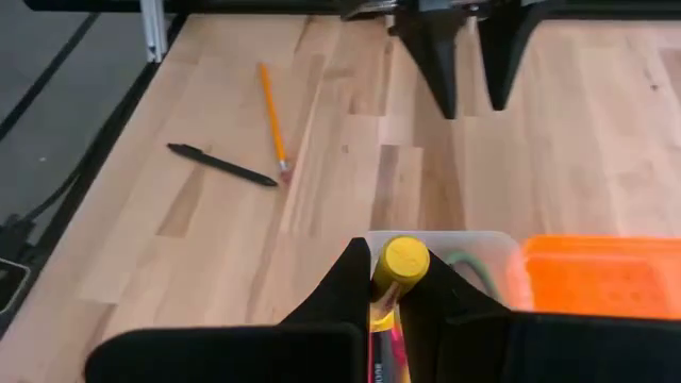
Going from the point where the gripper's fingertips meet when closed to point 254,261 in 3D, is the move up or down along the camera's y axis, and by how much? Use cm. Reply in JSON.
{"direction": "down", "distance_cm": 4.6}

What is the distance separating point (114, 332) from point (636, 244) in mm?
446

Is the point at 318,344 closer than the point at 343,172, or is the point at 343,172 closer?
the point at 318,344

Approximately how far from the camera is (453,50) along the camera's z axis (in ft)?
0.765

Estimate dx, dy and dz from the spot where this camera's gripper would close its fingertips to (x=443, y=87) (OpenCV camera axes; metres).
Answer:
(0.057, -0.093, 0.136)

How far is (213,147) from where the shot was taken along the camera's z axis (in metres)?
0.392

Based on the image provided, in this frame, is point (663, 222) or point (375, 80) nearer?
point (663, 222)

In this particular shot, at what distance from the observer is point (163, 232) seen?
0.345 m

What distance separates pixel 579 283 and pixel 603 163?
13.5 cm

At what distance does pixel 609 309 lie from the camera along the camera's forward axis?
0.271 meters

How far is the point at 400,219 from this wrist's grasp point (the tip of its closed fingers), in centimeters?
22.4

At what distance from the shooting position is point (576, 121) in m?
0.367

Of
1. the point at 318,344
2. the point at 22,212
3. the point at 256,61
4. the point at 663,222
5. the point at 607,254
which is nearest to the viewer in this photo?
the point at 318,344

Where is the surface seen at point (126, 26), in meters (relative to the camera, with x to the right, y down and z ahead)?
(-0.359, -0.268, 0.549)

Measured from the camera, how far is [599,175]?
334 millimetres

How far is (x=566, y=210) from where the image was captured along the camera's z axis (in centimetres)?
31.9

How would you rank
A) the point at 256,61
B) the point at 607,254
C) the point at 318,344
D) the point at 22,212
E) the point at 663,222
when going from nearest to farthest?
the point at 318,344, the point at 607,254, the point at 663,222, the point at 22,212, the point at 256,61

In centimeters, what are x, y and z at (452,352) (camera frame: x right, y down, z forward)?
(1.6, 2.5, 5.4)

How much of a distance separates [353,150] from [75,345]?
313mm

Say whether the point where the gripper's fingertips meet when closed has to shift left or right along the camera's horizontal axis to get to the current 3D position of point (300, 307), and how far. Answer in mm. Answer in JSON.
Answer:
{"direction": "left", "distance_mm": 19}

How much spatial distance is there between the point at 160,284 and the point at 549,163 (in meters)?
0.396

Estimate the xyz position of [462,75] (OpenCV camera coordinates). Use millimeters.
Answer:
(138, -142, 415)

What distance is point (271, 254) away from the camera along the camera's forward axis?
1.062 ft

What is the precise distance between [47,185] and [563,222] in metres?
0.534

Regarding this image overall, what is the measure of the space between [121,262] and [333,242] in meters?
0.208

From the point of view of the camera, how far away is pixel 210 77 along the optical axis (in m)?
0.451
